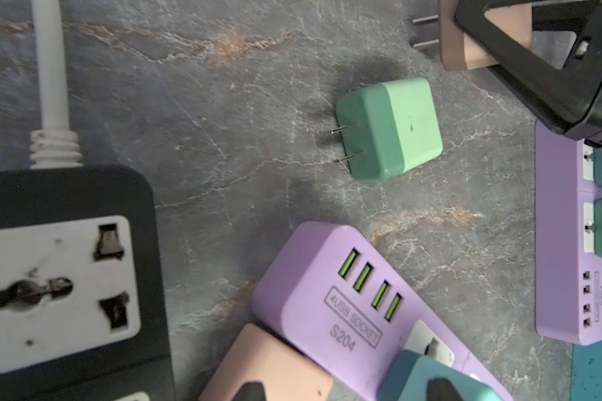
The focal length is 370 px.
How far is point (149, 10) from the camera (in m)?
0.143
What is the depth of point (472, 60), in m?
0.194
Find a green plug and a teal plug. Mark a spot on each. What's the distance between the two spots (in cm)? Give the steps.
Green plug: pixel (385, 115), depth ≈ 17.1 cm
Teal plug: pixel (403, 391), depth ≈ 15.1 cm
Gap across the image ≈ 10.9 cm
Depth gap = 17.1 − 15.1 = 2.0 cm
Distance = √(gap across the image² + depth gap²) = √(10.9² + 2.0²) = 11.1 cm
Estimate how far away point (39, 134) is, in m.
0.112
